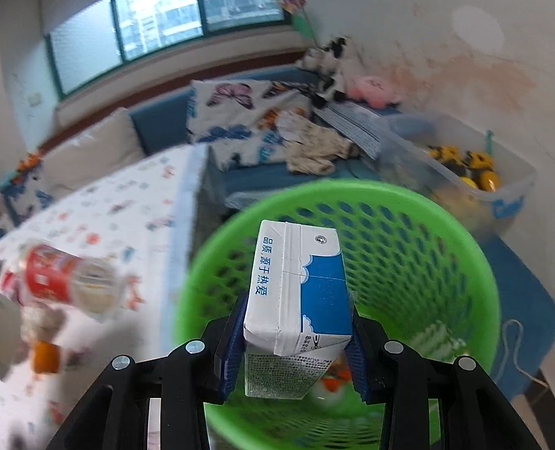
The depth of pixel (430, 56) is sixty-two centimetres.
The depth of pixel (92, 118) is one hundred twenty centimetres.
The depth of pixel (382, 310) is thirty-six centimetres.
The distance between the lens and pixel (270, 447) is eleven centimetres.
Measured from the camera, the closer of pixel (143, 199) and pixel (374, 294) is pixel (374, 294).
